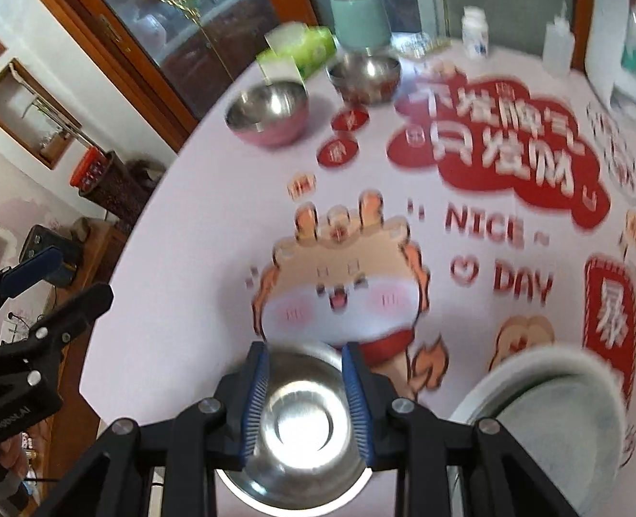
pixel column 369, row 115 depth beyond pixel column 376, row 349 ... 13.4 cm
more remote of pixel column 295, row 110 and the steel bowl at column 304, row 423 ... pixel column 295, row 110
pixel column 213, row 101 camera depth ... 98.5 cm
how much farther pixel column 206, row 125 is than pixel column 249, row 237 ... 15.4 cm
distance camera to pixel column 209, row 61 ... 79.9 cm
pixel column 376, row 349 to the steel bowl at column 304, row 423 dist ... 9.8 cm
